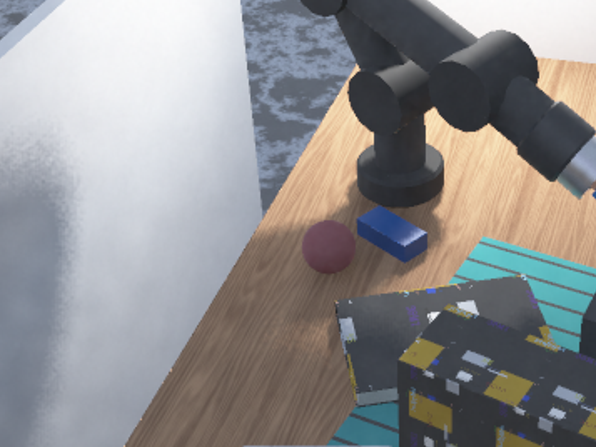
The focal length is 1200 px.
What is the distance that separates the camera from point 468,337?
73.5 centimetres

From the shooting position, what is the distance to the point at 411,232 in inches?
50.62

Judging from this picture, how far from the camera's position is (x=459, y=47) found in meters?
1.181

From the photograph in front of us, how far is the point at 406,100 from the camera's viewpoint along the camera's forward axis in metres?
1.279

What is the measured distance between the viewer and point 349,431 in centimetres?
109.1

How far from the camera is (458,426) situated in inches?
28.46

